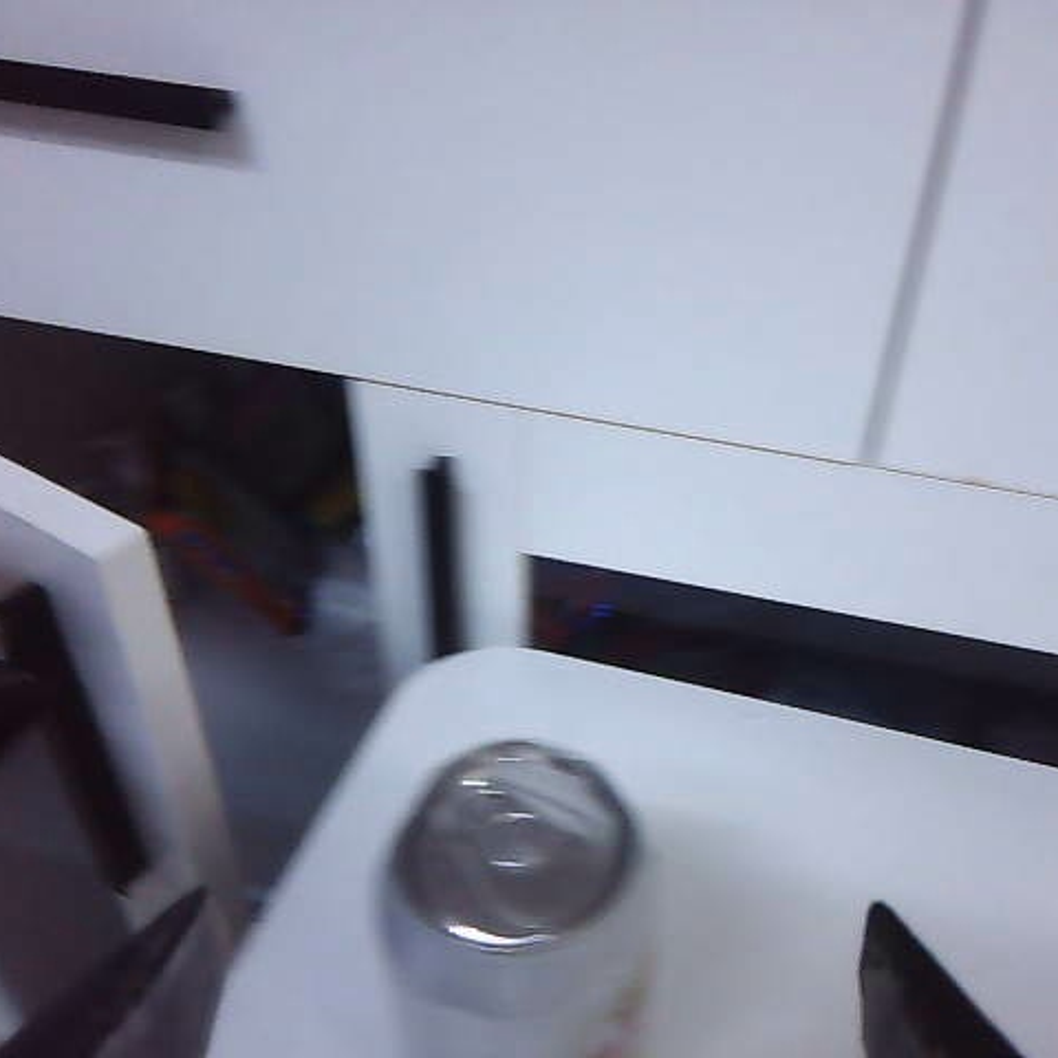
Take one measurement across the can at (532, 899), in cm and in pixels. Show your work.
Actual size ≈ 5.5 cm
Edge pixels: (384, 899), (646, 899)
Size in the image = 646 − 384 = 262 px
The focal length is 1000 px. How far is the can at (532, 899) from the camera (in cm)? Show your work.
Distance from the camera = focal length × actual size ÷ size in the image = 1000 × 5.5 ÷ 262 = 21.0 cm
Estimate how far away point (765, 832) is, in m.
0.369
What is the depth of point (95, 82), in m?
0.326
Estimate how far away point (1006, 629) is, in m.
0.394
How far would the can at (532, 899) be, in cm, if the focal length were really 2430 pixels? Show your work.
Distance from the camera = focal length × actual size ÷ size in the image = 2430 × 5.5 ÷ 262 = 51.0 cm
